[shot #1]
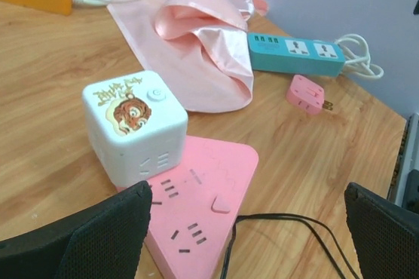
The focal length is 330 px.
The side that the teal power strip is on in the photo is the right.
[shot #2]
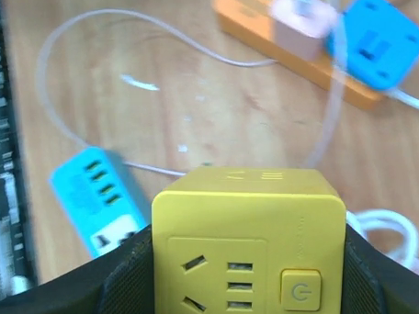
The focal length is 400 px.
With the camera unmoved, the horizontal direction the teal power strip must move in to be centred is right.
